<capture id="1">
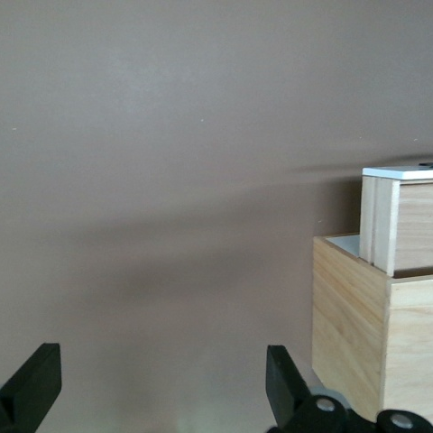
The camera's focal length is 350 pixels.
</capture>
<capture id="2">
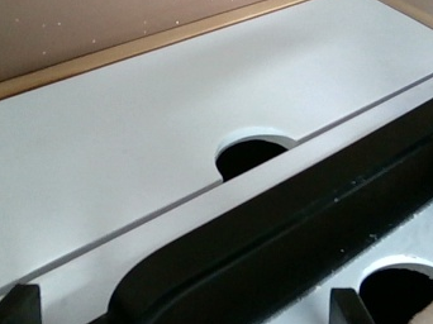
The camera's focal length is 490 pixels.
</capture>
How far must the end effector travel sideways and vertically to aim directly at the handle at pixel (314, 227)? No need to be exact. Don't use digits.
Right by four centimetres, up by two centimetres.
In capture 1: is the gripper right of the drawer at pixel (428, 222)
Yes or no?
No.
